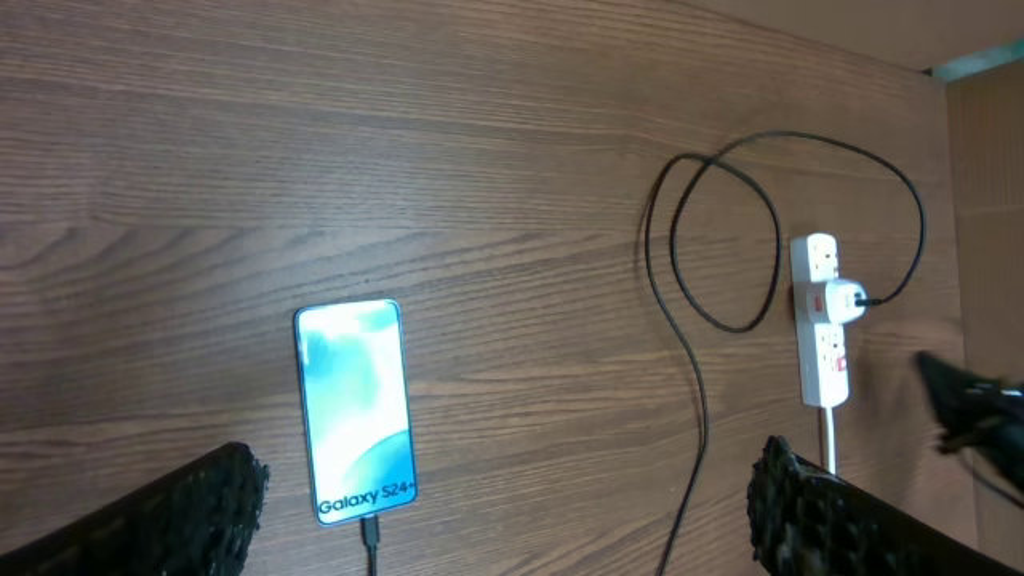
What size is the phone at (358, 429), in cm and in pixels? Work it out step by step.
Actual size ~ 15.7 cm
Opposite edges: (345, 305), (367, 515)
Size in pixels = sqrt((367 - 345)**2 + (515 - 305)**2) = 211 px
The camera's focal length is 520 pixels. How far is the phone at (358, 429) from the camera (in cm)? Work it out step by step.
Depth = focal length * actual size / size in pixels = 520 * 15.7 / 211 = 38.7 cm
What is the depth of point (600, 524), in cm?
49.0
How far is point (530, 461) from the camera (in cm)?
45.9
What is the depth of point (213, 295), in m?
0.353
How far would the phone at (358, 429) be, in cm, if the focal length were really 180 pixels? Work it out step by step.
Depth = focal length * actual size / size in pixels = 180 * 15.7 / 211 = 13.4 cm
